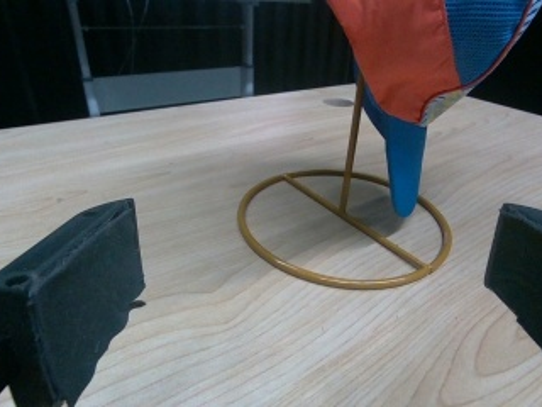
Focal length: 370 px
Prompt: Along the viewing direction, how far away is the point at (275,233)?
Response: about 26.8 cm

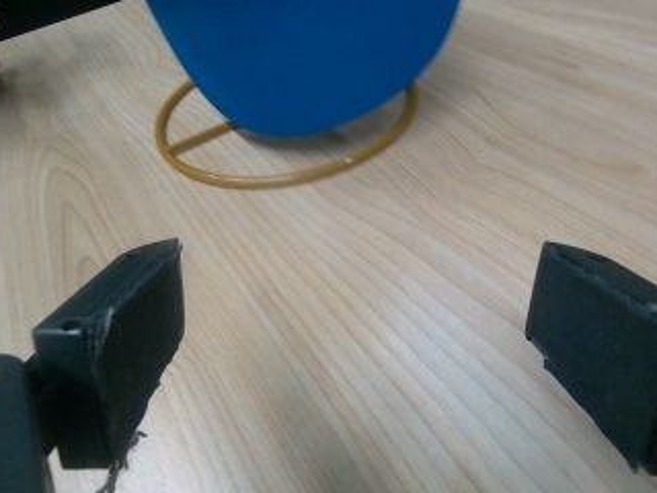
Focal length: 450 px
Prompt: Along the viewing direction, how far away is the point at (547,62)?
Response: about 27.3 cm

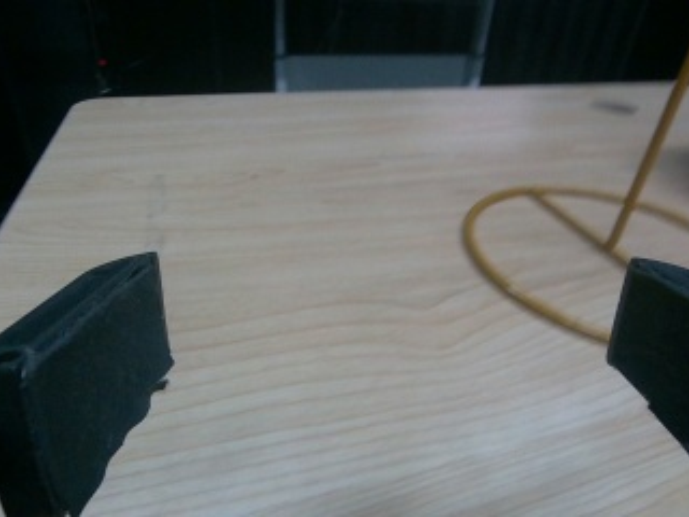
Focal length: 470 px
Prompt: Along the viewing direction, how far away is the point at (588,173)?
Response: about 35.9 cm

